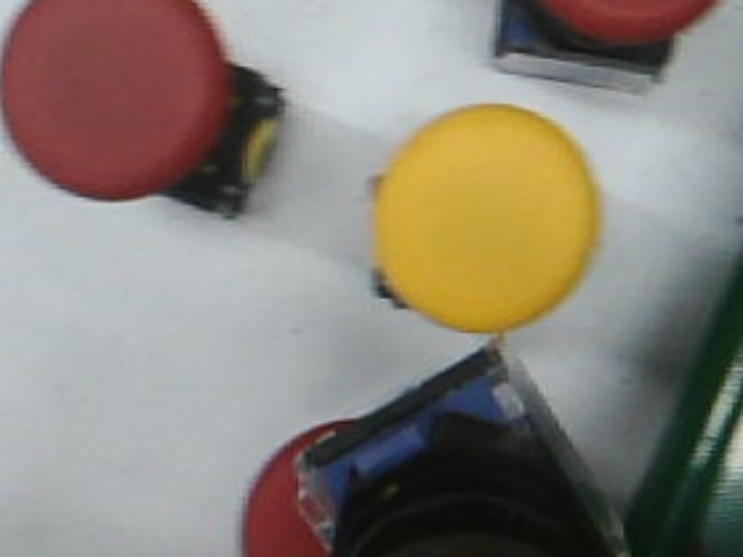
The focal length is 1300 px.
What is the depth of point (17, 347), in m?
0.291
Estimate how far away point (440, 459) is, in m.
0.154
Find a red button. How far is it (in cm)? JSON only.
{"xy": [113, 73], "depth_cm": 21.3}
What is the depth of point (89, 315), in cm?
29.0
